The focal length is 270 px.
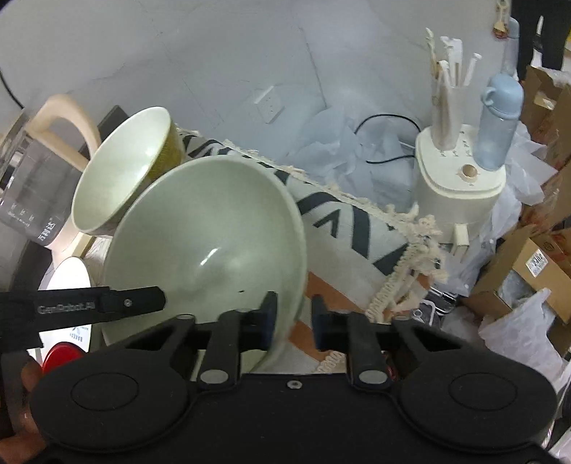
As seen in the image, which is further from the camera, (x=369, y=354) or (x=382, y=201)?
(x=382, y=201)

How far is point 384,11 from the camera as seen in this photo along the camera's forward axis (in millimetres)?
442

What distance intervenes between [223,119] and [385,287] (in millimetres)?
589

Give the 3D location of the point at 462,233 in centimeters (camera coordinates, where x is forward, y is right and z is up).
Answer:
(49.1, 38.0, -0.1)

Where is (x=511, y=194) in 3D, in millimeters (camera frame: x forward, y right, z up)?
(490, 556, 96)

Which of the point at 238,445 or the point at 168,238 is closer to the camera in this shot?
the point at 238,445

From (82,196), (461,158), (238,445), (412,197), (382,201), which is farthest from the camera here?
(382,201)

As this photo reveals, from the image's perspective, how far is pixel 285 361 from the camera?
0.561ft

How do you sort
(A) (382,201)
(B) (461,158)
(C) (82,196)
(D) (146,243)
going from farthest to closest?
(A) (382,201) → (B) (461,158) → (C) (82,196) → (D) (146,243)

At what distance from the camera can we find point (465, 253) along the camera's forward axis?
20.35 inches

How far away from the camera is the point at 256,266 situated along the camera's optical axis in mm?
186

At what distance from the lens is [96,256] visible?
0.923 feet

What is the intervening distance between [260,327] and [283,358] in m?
0.09

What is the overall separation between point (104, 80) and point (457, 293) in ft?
2.90

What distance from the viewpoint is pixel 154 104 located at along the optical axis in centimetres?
46.2

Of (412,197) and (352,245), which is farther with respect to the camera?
(412,197)

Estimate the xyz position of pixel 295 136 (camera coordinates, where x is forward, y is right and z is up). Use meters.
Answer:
(0.847, 0.031, 0.313)

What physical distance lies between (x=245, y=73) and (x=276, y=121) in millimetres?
195

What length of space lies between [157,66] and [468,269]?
828mm

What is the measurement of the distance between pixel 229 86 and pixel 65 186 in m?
0.46

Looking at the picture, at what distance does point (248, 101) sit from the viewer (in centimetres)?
64.6

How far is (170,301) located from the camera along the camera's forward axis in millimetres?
180

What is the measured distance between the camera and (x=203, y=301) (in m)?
0.19
